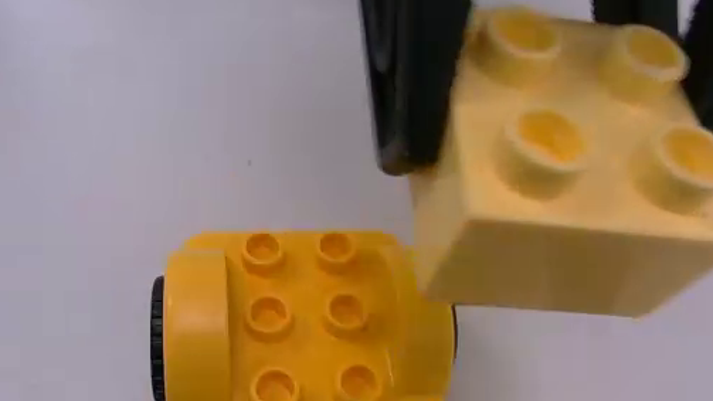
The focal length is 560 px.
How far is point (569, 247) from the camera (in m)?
0.060
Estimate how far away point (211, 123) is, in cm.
17.2
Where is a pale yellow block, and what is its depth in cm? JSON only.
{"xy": [579, 264], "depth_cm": 6.3}
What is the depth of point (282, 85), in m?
0.187
